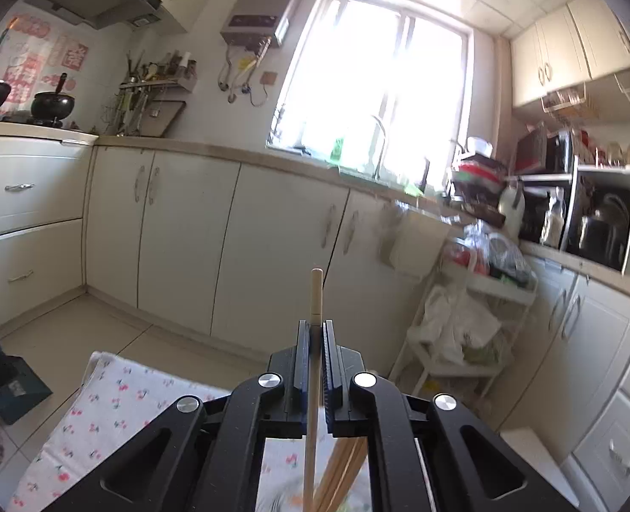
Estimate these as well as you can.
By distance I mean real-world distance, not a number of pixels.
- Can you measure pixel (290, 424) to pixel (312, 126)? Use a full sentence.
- The segment joining pixel (290, 424) and pixel (312, 126) has a length of 152.7 cm.
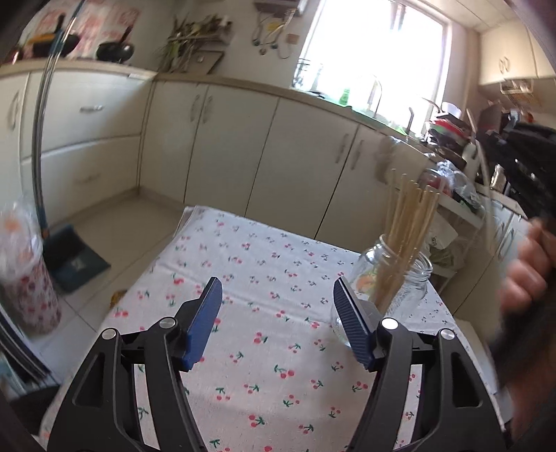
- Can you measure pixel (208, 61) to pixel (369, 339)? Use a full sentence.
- The segment joining pixel (208, 61) and pixel (369, 339) has a length of 173.6 cm.
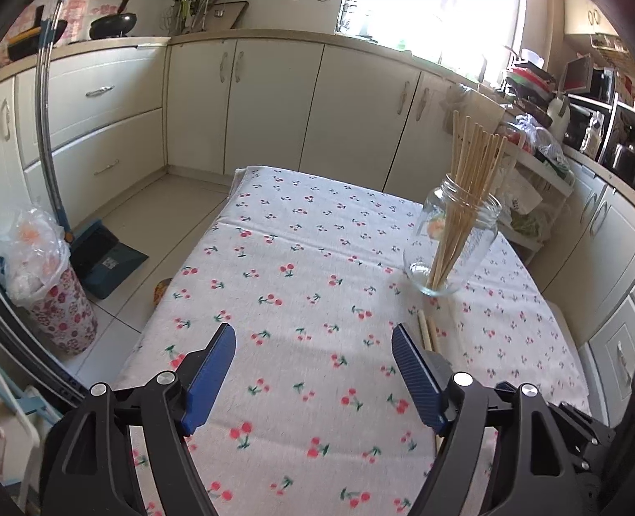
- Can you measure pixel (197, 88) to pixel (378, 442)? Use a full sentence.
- The segment joining pixel (197, 88) and pixel (378, 442) has a length of 130.7 cm.
